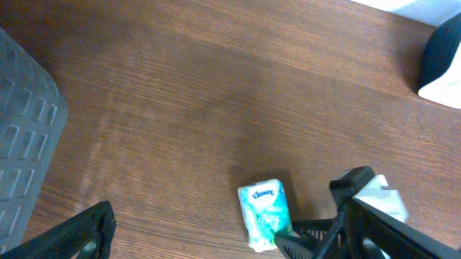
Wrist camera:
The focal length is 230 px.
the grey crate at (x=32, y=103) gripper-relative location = Left 18.3cm, up 0.1cm, forward 13.1cm
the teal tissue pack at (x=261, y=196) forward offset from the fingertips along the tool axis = 14.5cm
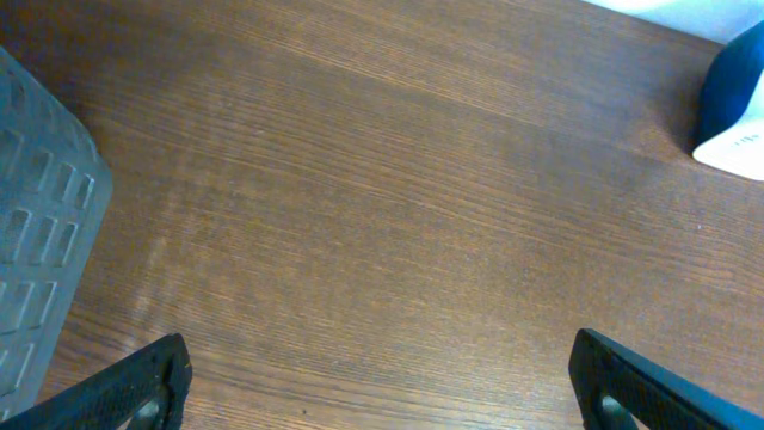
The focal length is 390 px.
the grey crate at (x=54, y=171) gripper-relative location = Left 18.3cm, up 0.1cm, forward 13.1cm
